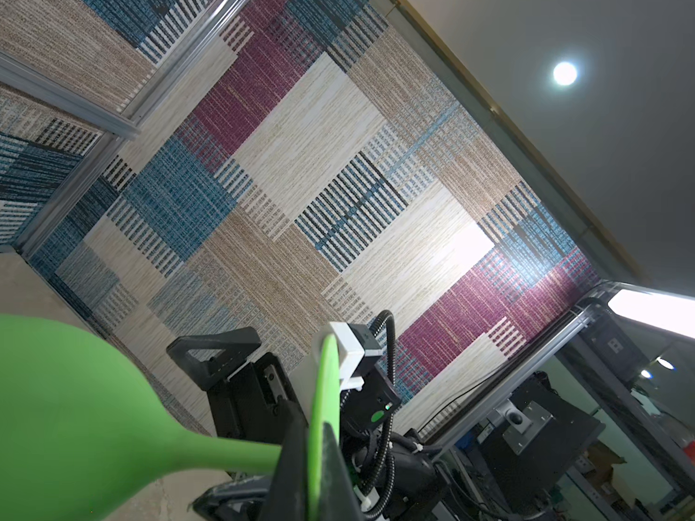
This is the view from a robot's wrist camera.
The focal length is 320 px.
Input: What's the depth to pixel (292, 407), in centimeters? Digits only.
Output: 25.0
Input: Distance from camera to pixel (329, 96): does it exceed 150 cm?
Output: No
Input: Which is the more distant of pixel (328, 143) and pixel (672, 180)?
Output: pixel (672, 180)
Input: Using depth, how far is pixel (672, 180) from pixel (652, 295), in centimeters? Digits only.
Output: 166.8
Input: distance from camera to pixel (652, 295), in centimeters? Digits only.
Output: 66.7
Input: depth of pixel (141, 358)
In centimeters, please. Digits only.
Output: 74.6
